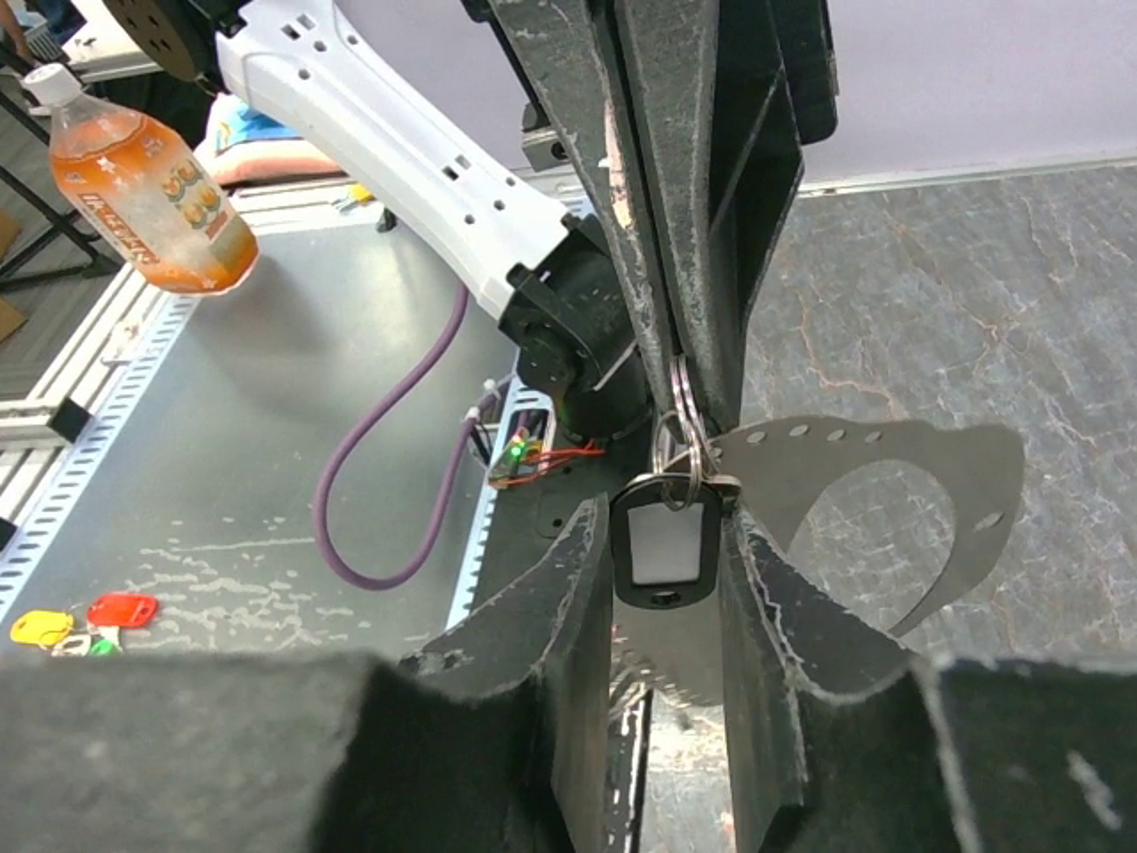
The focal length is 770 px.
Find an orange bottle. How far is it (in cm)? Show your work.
Location: (134, 182)
Opposite edges: (90, 219), (178, 137)
Apparent span = √((178 - 90)² + (219 - 137)²) = 120 px
True span ≈ 9.9 cm
Depth = focal length × true span / apparent span = 770 × 9.9 / 120 = 63.5 cm
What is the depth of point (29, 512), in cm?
58.5
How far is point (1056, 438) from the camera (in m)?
0.47
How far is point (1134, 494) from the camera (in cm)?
43.9
